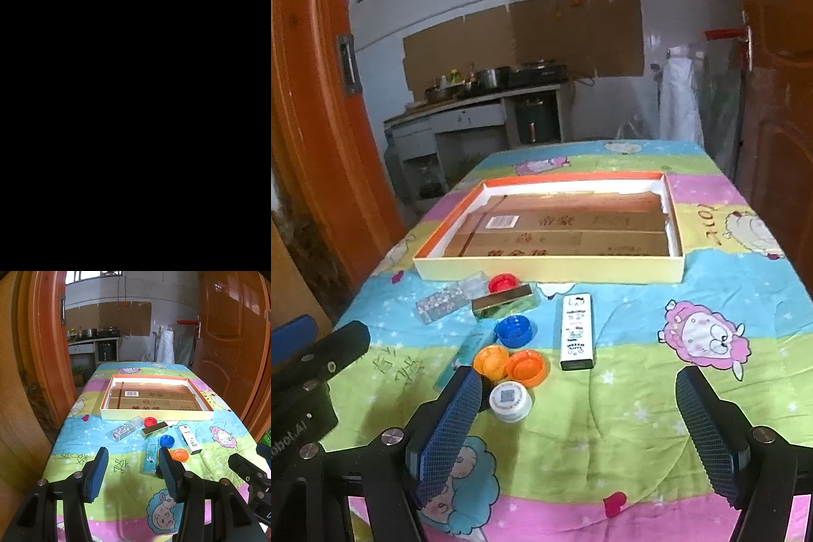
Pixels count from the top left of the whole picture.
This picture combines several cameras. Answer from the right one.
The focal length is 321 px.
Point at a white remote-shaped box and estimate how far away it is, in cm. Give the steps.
Pixel: (577, 332)
Edge pixels: (560, 332), (593, 332)
Size in the image = 593 - 560 = 33 px
Actual size ≈ 2.7 cm
Distance from the camera = focal length · actual size / size in the image = 321 · 2.7 / 33 = 26.3 cm
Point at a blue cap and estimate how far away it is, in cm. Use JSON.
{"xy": [516, 331], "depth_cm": 27.6}
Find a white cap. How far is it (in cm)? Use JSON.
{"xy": [511, 400], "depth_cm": 21.3}
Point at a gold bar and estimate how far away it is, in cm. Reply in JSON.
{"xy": [504, 305], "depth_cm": 29.2}
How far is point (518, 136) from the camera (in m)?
1.798
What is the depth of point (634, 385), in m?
0.227
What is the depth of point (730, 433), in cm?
7.3
